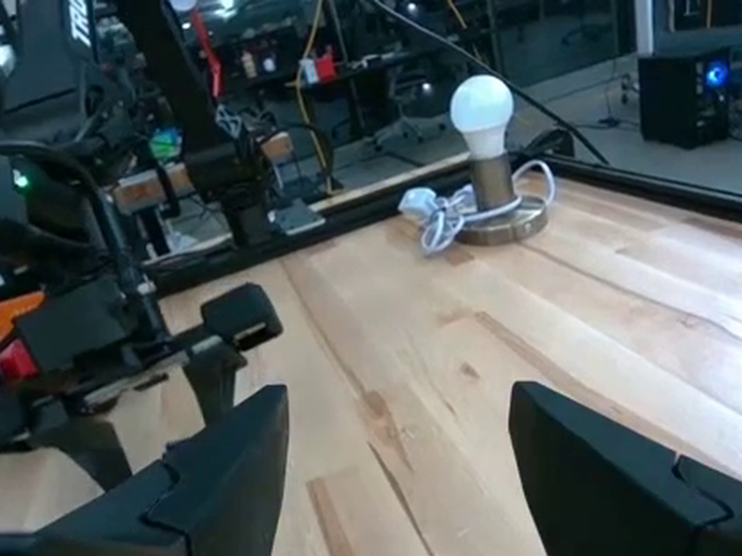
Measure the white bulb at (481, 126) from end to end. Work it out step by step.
True size ≈ 8.0 cm
Edge pixels: (481, 75), (481, 157)
Size in the image = 157 − 75 = 82 px
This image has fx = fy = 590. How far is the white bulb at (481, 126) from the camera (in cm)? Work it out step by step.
Distance from the camera = focal length × true size / size in the image = 590 × 8.0 / 82 = 57.6 cm
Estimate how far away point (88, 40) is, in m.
0.397
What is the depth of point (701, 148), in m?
3.103
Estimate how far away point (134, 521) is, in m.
0.061
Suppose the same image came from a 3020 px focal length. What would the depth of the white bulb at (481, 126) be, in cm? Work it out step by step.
Distance from the camera = focal length × true size / size in the image = 3020 × 8.0 / 82 = 294.6 cm
